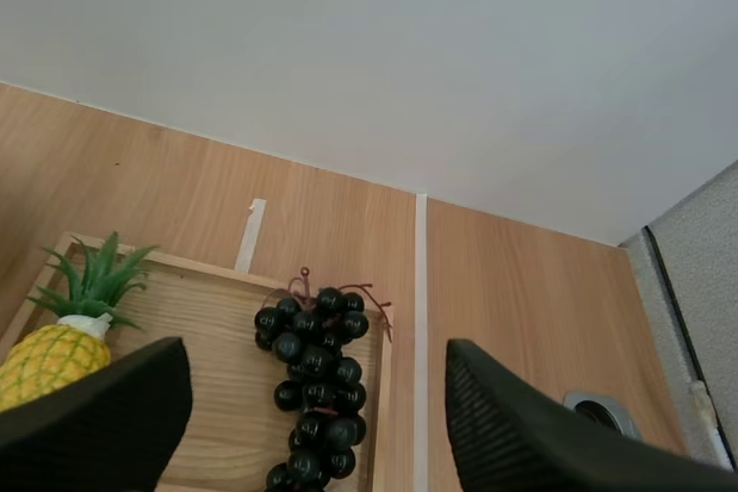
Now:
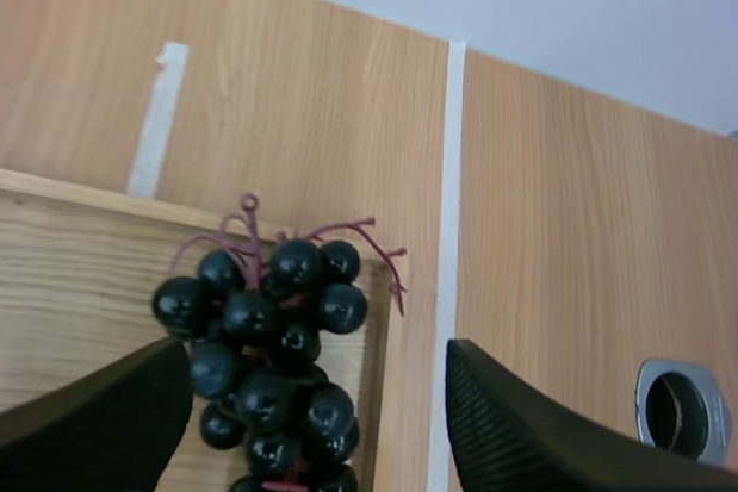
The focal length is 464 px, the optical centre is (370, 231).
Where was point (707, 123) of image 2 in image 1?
[598, 238]
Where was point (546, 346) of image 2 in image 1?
hidden
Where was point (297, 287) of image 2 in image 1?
[330, 313]
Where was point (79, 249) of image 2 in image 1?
[209, 302]
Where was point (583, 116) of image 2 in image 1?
[508, 235]
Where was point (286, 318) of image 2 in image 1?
[325, 331]
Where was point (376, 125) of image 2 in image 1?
[372, 241]
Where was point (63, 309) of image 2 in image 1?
[201, 332]
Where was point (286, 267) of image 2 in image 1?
[325, 300]
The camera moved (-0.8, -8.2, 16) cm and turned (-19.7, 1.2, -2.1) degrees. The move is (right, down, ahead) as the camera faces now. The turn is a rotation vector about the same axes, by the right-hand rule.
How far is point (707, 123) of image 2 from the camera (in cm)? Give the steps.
Same point in image 1: (598, 238)
Lens distortion: small
With the camera's turn undone = (598, 238) rotated by (19.7, -1.2, 2.1) degrees = (600, 82)
Parallax in x = 600 - 707 = -107 px
Pixels from centre = 600 - 370 = 230 px
Depth = (focal length * move right - pixels from centre * move ahead) / parallax = (464 * (-0.8) - 230 * 16) / (-107) = (-371.2 - 3680) / (-107) = -4051.2 / (-107) = 37.9 cm
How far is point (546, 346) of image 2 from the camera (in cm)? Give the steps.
Same point in image 1: hidden, so can't triangulate
Depth by eye ~ 27.8 cm
